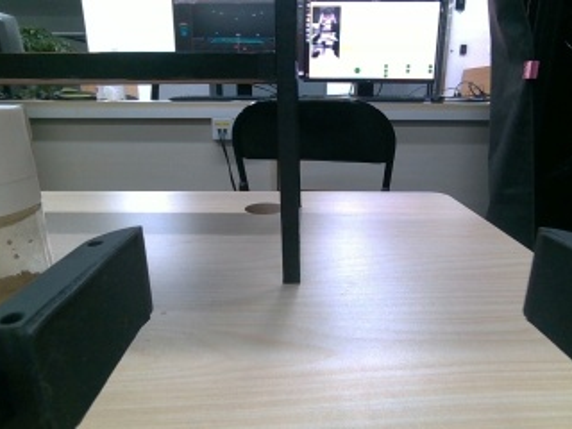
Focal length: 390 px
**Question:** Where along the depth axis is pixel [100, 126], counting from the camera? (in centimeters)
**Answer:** Somewhere near 139.0 cm.

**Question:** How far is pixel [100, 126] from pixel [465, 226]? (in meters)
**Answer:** Approximately 1.435 m.

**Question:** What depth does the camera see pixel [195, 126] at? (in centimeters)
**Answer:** I'd say 134.8 cm.

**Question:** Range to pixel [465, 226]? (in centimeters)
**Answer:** About 20.7 cm.

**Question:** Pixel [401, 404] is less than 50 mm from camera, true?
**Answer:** nope

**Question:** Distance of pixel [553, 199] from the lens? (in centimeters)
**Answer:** 85.7 cm from the camera.

